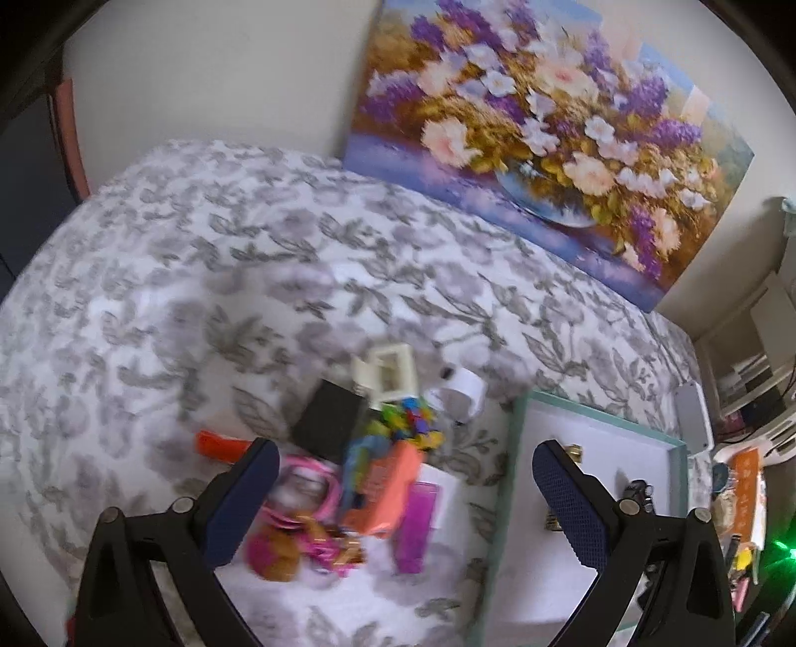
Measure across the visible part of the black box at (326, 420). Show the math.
True size ≈ 3.8 cm
Opposite edges: (304, 409), (352, 433)
Size in pixels = √((352 - 304)² + (433 - 409)²) = 54 px
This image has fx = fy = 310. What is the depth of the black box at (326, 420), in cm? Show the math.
Distance = focal length × true size / size in pixels = 310 × 3.8 / 54 = 21.8 cm
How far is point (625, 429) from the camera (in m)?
0.27
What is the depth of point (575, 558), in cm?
20.3
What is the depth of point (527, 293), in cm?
35.6
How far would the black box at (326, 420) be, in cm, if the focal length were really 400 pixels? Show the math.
Distance = focal length × true size / size in pixels = 400 × 3.8 / 54 = 28.1 cm
